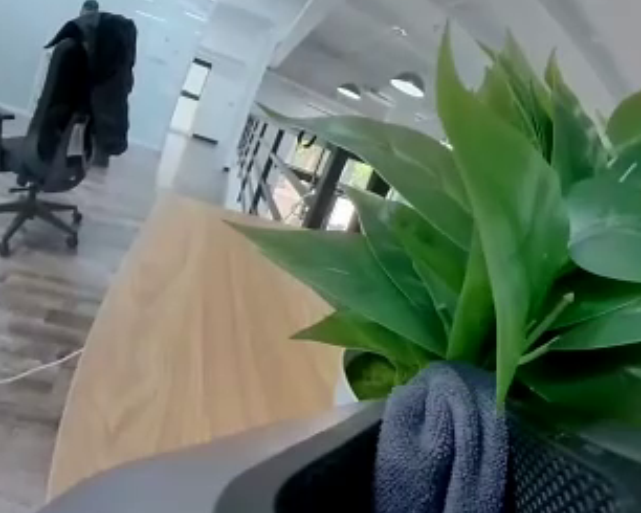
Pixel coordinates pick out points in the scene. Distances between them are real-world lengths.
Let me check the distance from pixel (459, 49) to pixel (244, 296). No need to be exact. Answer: approx 546cm
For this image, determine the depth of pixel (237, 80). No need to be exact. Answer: Maybe 545cm.
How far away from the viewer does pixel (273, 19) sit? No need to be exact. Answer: 433cm, roughly.
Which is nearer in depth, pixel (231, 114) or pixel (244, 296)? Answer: The nearer one is pixel (244, 296).
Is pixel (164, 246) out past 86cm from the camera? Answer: no
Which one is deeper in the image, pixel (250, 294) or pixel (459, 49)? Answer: Pixel (459, 49) is deeper.
